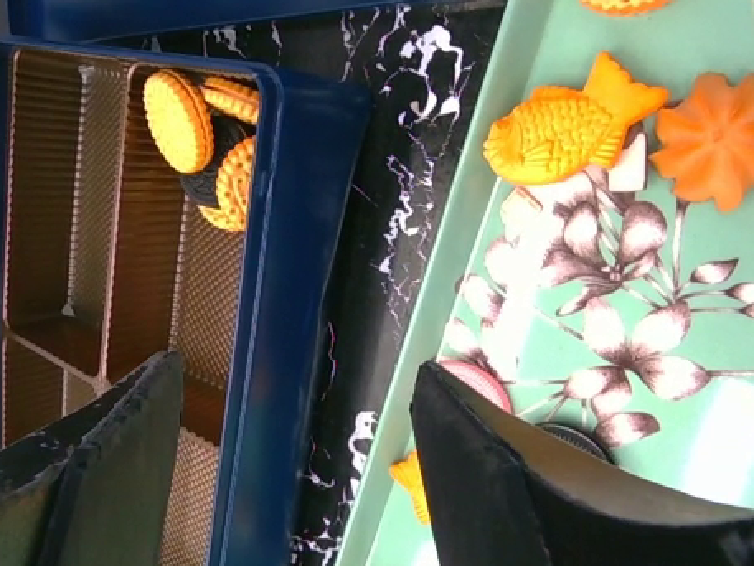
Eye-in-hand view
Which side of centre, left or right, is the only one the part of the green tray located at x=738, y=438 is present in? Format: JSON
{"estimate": "right"}
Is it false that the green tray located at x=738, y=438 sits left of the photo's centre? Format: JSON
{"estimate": "yes"}
